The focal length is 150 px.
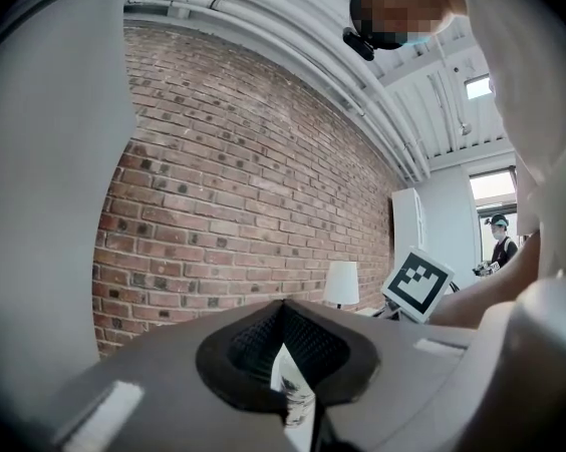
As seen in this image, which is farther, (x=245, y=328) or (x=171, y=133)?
(x=171, y=133)

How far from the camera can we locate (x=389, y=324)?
0.207 feet

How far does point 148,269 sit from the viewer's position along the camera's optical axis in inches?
16.23

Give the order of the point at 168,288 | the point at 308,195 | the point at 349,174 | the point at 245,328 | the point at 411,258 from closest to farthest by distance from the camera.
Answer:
1. the point at 245,328
2. the point at 411,258
3. the point at 168,288
4. the point at 308,195
5. the point at 349,174

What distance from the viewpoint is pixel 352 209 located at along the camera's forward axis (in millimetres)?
1118

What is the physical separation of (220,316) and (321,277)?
33.60 inches

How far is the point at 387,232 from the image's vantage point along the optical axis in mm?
1526

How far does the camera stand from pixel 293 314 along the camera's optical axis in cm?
9.1

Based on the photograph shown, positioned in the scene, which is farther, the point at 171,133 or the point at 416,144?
the point at 416,144

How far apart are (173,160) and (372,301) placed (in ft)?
5.72

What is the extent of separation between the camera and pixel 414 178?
2.27 meters

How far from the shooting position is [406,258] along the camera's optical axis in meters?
0.14

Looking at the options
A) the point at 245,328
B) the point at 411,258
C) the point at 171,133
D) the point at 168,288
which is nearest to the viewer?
the point at 245,328

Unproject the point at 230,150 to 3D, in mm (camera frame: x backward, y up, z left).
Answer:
(-619, 337, 235)

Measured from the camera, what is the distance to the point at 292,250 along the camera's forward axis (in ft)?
2.47

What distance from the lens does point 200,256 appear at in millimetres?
518

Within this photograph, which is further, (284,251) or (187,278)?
(284,251)

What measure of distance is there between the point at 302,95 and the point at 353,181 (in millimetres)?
821

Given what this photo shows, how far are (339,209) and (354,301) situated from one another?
24.77 inches

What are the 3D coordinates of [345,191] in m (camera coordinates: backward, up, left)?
(-1.087, 0.260, -0.475)

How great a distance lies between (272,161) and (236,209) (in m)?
0.32

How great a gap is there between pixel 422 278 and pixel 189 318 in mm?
670

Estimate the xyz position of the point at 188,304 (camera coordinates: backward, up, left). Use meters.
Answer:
(-0.471, -0.288, 0.350)
